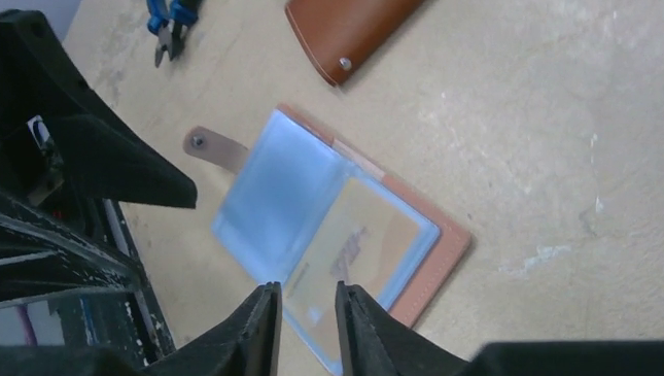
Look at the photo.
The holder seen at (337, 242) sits 24.6 cm from the camera.
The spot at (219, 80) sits 36.4 cm from the camera.
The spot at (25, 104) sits 21.7 cm from the camera.
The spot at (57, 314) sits 46.3 cm from the camera.
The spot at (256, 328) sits 9.7 cm from the camera.
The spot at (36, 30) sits 21.0 cm from the camera.
